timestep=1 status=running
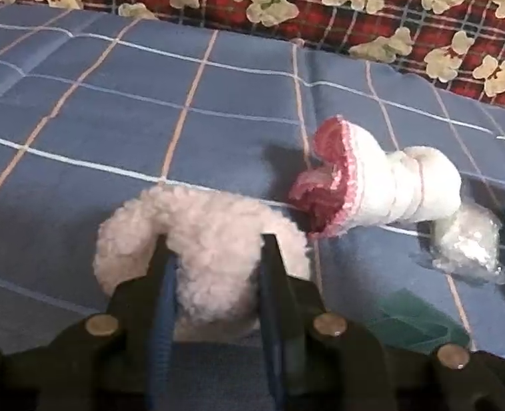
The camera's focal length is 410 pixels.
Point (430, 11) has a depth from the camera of 401 mm.
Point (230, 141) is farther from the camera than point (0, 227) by 101 mm.
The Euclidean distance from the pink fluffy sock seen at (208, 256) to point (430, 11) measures 434 mm.
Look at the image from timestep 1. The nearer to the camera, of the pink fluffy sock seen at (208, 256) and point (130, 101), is the pink fluffy sock seen at (208, 256).
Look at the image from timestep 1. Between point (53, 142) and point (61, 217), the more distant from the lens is point (53, 142).
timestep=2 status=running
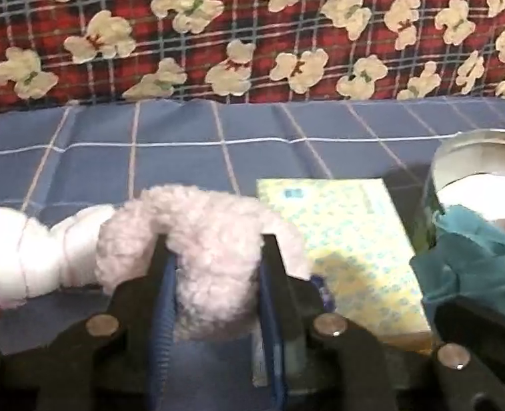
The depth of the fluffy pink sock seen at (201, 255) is 106 mm.
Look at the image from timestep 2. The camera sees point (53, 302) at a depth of 231 mm.
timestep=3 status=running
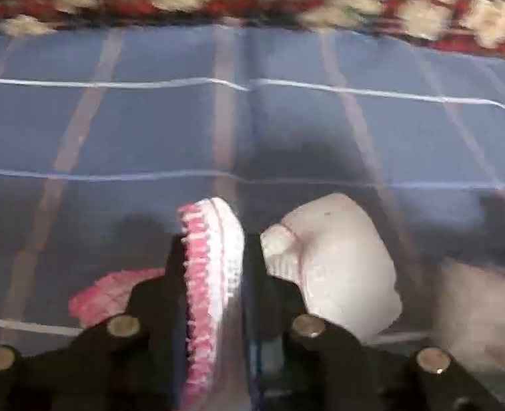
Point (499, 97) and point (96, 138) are 332 mm apart.
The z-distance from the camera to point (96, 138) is 222 mm.
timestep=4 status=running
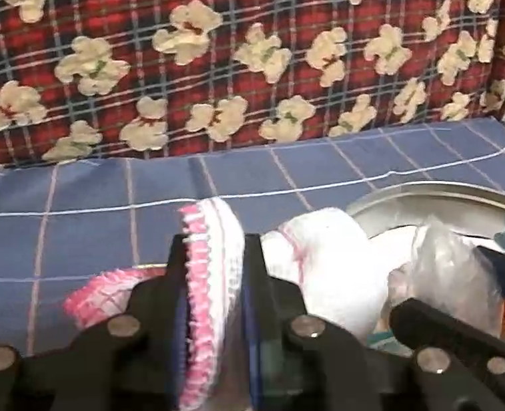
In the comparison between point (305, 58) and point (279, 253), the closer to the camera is point (279, 253).
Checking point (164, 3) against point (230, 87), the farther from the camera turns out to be point (230, 87).
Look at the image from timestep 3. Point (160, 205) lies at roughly 194 mm from the camera.
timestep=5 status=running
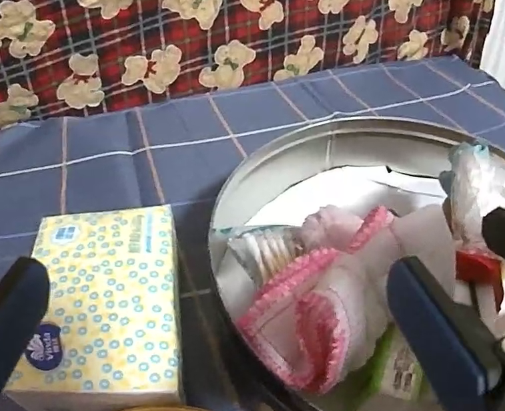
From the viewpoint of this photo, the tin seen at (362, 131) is 332 mm away.
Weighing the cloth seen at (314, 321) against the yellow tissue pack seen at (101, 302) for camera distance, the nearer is the cloth.
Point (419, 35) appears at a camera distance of 574 mm.
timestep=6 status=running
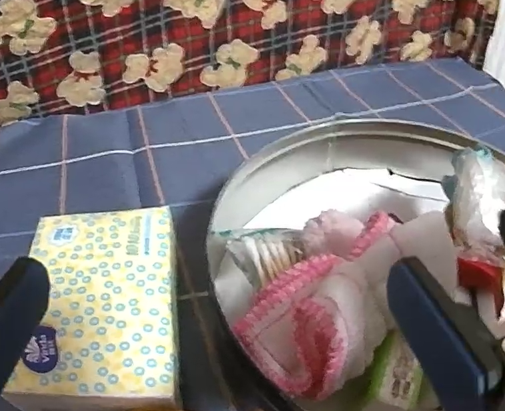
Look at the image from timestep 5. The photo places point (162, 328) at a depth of 194 mm.
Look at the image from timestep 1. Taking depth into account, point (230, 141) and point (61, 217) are 128 mm apart.
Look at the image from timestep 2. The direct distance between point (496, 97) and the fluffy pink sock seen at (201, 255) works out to 687 mm.
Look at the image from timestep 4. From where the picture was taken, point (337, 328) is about 84 mm away.
